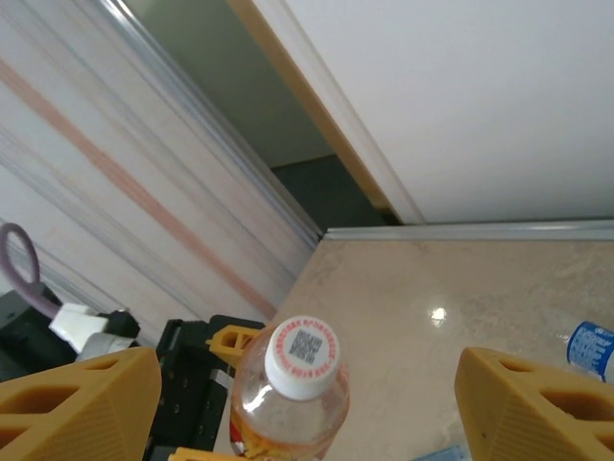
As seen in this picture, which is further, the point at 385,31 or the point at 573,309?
the point at 385,31

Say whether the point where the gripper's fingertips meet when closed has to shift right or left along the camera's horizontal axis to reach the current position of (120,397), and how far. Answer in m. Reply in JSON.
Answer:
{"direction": "left", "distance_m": 0.038}

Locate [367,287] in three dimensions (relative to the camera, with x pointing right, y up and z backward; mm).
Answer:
(134, -126, -800)

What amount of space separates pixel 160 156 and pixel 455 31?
614 millimetres

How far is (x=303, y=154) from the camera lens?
10.542 ft

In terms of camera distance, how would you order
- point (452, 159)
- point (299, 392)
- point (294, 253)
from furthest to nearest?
point (294, 253) > point (452, 159) > point (299, 392)

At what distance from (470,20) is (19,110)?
2.468ft

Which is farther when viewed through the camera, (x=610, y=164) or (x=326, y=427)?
(x=610, y=164)

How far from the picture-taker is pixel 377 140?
0.797 m

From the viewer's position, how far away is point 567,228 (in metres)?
0.616

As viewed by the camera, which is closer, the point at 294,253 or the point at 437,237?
the point at 437,237

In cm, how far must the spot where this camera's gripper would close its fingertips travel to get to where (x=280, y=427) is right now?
8.9

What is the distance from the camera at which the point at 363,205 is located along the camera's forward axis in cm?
244.4

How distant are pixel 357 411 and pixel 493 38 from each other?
599 millimetres

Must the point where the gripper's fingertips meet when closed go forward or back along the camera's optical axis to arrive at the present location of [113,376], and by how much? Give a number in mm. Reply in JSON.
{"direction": "back", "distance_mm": 19}

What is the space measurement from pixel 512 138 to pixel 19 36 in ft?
2.865

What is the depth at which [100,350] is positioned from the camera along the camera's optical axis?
189 mm

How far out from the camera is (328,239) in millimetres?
1017

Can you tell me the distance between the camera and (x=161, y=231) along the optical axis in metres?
0.822

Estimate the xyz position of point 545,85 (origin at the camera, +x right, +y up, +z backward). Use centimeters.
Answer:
(34.5, 20.4, -53.7)

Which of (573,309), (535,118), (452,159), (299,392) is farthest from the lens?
(452,159)

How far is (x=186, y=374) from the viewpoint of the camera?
0.832 feet

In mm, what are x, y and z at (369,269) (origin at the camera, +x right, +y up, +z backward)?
(144, -91, -837)

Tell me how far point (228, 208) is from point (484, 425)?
879 mm

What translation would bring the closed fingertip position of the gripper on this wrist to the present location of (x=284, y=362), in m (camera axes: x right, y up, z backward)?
(-0.009, -0.020, -0.057)

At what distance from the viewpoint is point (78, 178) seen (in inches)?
28.33

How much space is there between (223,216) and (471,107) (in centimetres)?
58.3
